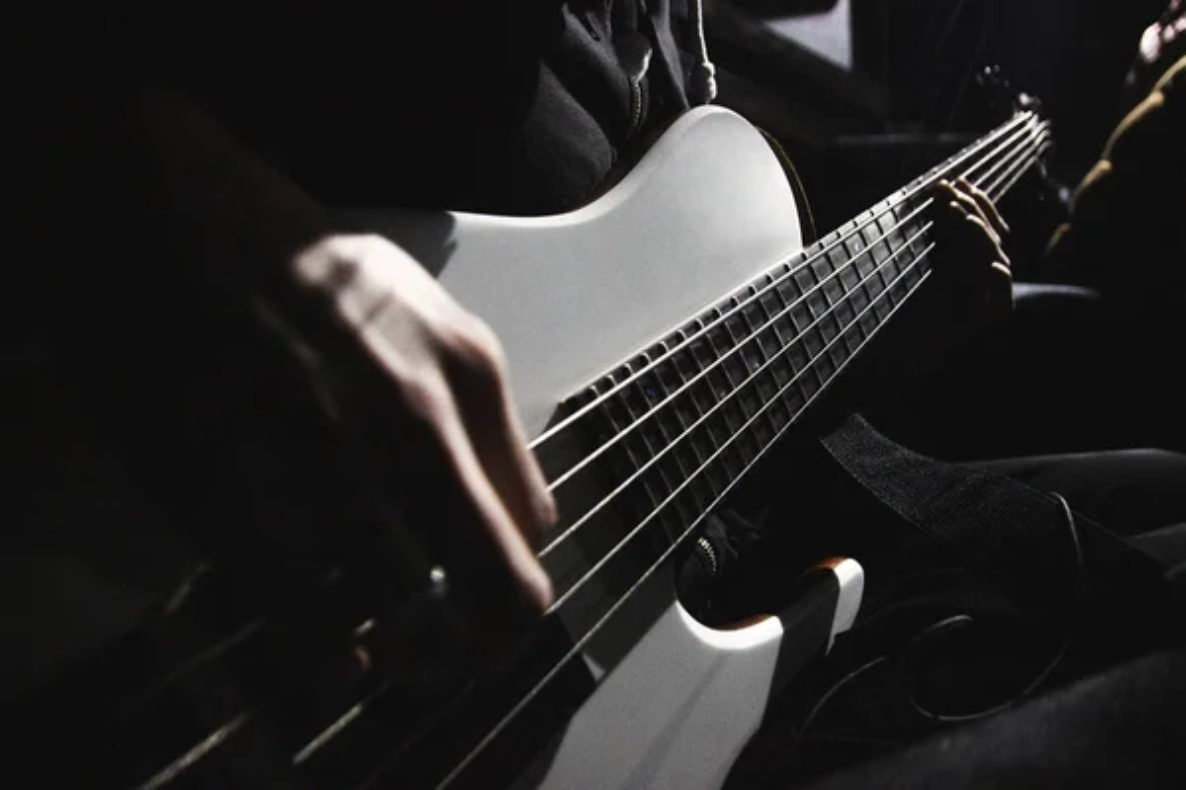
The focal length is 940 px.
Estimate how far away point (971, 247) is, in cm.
81.8
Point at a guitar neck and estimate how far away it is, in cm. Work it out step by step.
Pixel: (752, 362)
Endpoints: (542, 552), (1036, 121)
Size in the image = √((1036 − 542)² + (552 − 121)²) = 656 px
Physical size ≈ 39.1 cm
Depth = focal length × physical size ÷ size in the image = 940 × 39.1 ÷ 656 = 56.0 cm
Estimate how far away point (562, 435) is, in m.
0.446
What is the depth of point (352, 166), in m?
0.440
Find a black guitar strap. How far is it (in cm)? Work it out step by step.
Pixel: (1009, 532)
Endpoints: (823, 441), (1167, 615)
Size in the image = √((1167 − 823)² + (615 − 441)²) = 386 px
Physical size ≈ 25.3 cm
Depth = focal length × physical size ÷ size in the image = 940 × 25.3 ÷ 386 = 61.6 cm
